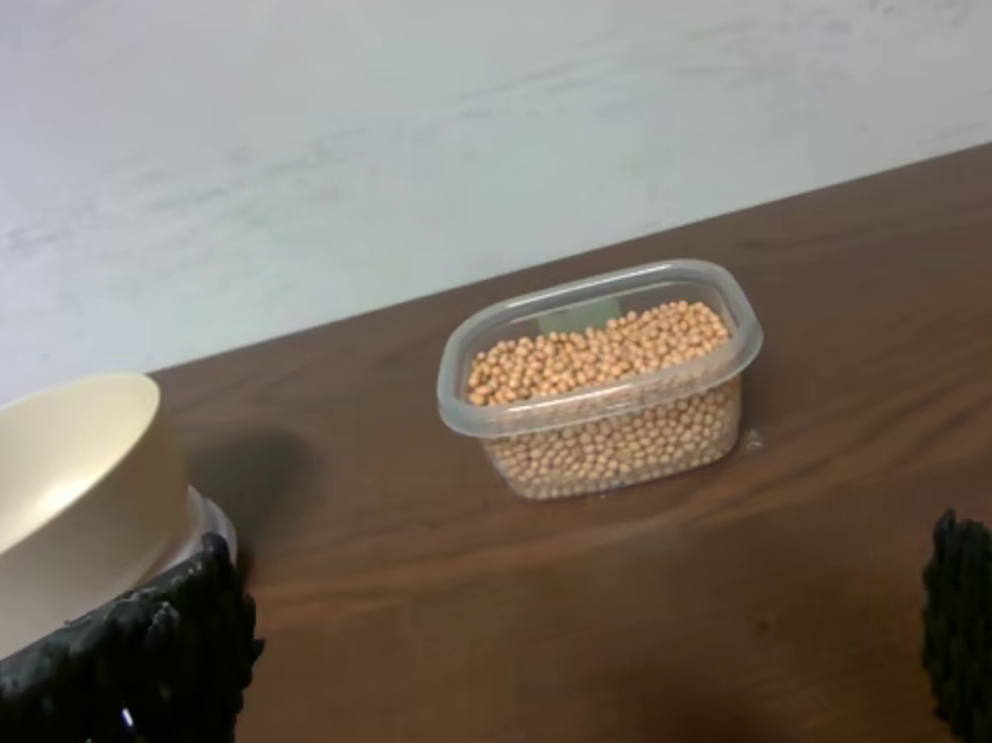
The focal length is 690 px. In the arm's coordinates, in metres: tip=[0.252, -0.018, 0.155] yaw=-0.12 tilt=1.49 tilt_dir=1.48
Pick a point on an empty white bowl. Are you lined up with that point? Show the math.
Empty white bowl: at (17, 509)
Spot straight below the gripper: below the picture
Gap right in the picture: about -0.347 m
Gap up in the picture: about 0.221 m
Picture right, in the arm's axes = (cos(yaw), sin(yaw)) = (cos(-0.12), sin(-0.12)) = (0.993, -0.120)
Picture up, in the arm's axes = (-sin(yaw), cos(yaw)) = (0.120, 0.993)
Move = gap right * picture right + gap up * picture up = -0.347 * (0.993, -0.120) + 0.221 * (0.120, 0.993) = (-0.318, 0.261) m
New position = tip + move = (0.252, -0.018) + (-0.318, 0.261) = (-0.066, 0.243) m
Length of the move = sqrt((-0.318)^2 + 0.261^2) = 0.411 m
Lined up (within 0.02 m)? 0.411 >= 0.02, so no
